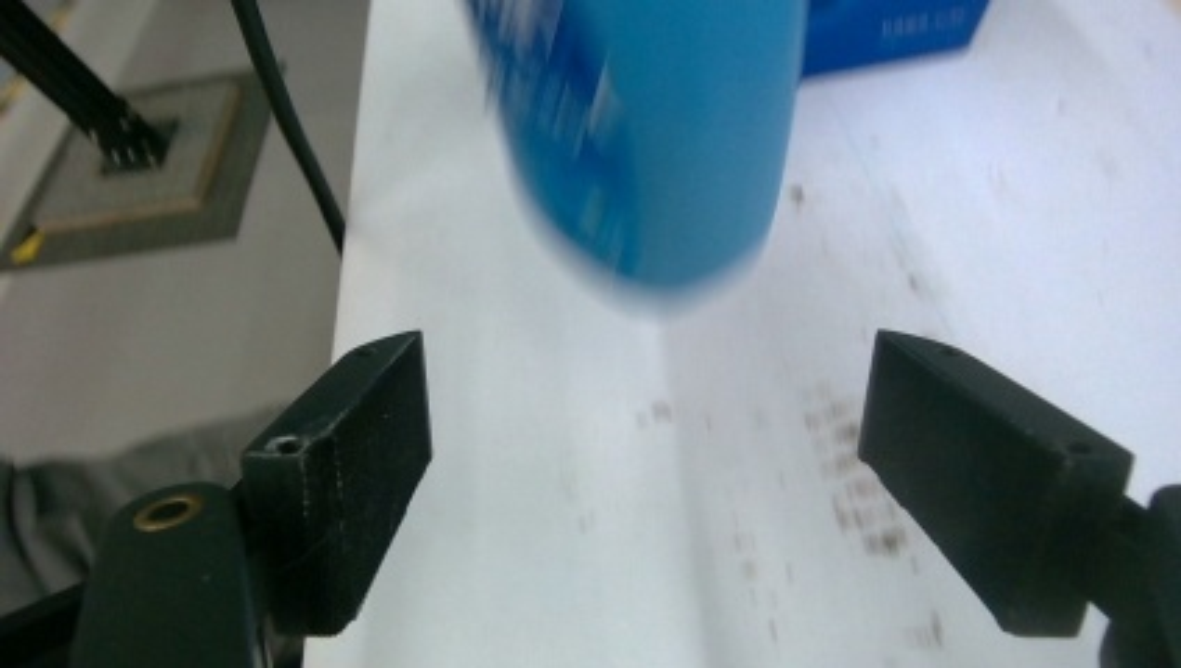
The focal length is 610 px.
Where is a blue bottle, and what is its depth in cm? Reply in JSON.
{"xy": [642, 87], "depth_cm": 8.6}
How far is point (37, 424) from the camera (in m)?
1.214
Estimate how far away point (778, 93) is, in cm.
9.3
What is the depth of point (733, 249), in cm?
11.2
